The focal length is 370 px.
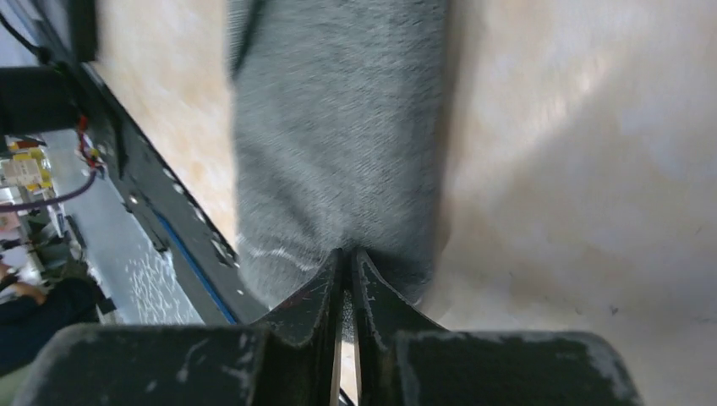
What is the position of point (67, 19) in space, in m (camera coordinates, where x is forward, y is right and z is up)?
(0.275, -0.222, 0.142)

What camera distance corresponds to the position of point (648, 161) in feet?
0.268

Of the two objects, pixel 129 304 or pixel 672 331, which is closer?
pixel 672 331

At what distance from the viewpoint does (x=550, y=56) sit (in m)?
0.088

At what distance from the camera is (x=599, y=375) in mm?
31

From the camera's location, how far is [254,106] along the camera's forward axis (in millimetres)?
166

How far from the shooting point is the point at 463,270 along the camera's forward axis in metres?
0.126

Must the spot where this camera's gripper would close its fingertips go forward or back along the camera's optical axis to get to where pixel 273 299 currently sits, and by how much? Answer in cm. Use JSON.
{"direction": "forward", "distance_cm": 4.4}

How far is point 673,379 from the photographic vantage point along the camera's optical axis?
0.305 feet

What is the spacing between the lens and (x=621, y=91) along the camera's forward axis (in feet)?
0.267

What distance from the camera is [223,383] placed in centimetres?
3.0

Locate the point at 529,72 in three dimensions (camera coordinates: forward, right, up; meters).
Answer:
(0.093, 0.044, 0.034)

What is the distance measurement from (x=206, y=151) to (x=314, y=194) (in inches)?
4.49

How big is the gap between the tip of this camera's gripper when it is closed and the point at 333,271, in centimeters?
3.7

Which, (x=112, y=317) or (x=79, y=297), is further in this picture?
(x=79, y=297)

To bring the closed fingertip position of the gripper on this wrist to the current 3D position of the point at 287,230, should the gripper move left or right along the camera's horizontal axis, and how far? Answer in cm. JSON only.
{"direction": "left", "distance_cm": 3.0}

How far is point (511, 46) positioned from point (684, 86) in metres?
0.037

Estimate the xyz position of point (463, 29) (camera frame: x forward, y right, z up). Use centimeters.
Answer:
(10.0, 2.9, 4.9)

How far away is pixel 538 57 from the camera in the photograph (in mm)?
90

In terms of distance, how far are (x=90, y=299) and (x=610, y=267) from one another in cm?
288.3

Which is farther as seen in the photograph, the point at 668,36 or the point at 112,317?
the point at 112,317

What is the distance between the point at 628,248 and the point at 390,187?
0.069m

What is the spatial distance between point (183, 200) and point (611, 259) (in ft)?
0.911

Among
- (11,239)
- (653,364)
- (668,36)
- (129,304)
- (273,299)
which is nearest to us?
(668,36)

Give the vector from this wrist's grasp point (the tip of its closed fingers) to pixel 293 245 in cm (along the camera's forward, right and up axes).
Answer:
(2.3, -2.7, 0.2)

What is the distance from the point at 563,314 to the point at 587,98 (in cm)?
6.2

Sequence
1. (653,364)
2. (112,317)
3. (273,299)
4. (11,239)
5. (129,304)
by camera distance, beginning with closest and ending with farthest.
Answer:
(653,364) → (273,299) → (129,304) → (112,317) → (11,239)
